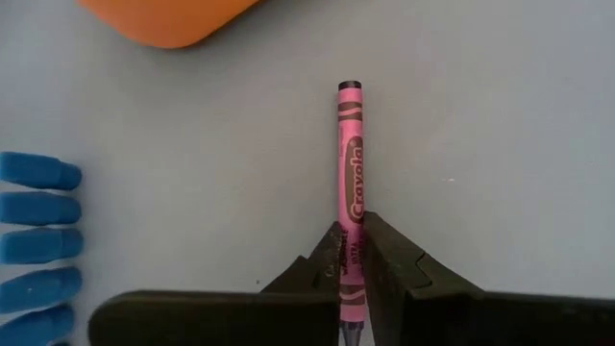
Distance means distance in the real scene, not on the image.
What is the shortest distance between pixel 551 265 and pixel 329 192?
0.074 meters

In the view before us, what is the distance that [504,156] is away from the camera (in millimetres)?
102

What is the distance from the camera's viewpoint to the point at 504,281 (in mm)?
98

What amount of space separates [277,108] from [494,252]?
0.278 ft

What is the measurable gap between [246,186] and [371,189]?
0.041 meters

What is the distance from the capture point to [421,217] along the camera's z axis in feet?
0.329

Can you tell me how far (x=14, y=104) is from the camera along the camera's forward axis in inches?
4.23

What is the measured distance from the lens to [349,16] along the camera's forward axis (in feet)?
0.356

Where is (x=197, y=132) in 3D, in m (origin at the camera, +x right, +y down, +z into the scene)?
(-0.038, -0.015, 0.105)

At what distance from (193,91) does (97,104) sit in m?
0.034

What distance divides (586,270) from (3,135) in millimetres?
198

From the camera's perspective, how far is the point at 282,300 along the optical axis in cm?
3.4

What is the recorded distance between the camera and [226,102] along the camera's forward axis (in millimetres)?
106

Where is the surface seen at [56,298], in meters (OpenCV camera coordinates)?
(-0.080, 0.038, 0.097)

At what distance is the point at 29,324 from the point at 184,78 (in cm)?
8.9

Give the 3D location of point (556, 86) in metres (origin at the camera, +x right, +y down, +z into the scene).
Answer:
(0.084, -0.031, 0.104)

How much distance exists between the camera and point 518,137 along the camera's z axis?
103 millimetres

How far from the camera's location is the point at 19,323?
90 millimetres
